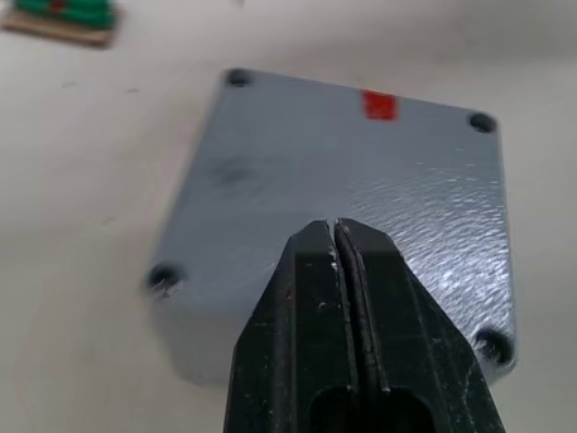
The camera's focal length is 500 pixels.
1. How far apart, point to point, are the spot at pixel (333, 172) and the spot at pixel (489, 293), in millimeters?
About 42 millimeters
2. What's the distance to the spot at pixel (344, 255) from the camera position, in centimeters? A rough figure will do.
About 9 centimeters
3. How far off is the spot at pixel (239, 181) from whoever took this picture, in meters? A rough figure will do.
About 0.11 meters
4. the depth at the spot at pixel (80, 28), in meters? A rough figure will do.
About 0.21 meters
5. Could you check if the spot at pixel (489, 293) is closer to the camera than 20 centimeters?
Yes
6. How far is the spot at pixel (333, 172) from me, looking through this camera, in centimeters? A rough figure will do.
About 12 centimeters
